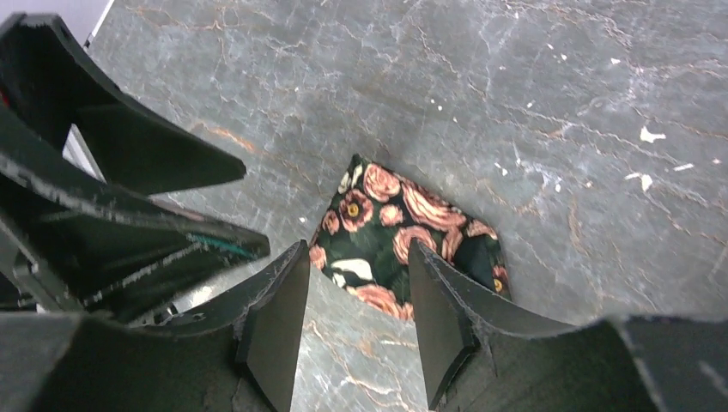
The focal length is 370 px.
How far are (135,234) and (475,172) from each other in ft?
0.620

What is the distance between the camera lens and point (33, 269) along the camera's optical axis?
4.97 inches

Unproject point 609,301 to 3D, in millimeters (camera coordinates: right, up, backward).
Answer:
(135, -52, -202)

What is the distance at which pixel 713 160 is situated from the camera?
7.33 inches

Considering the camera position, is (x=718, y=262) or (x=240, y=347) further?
(x=718, y=262)

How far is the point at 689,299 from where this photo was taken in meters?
0.187

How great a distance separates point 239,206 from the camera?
32.2cm

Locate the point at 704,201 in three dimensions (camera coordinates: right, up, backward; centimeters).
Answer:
(17.4, 0.3, -18.7)

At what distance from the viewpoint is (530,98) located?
22.5 centimetres

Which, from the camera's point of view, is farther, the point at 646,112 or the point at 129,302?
the point at 646,112

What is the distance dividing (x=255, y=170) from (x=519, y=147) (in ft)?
0.683

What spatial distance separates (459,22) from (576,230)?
0.153 metres

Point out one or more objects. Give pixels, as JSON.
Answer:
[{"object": "tie", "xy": [403, 228]}]

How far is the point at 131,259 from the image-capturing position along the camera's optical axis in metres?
0.154

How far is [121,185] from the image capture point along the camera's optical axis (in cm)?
21.5

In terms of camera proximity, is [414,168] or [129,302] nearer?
[129,302]

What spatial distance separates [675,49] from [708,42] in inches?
0.52

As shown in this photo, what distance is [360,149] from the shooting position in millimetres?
273
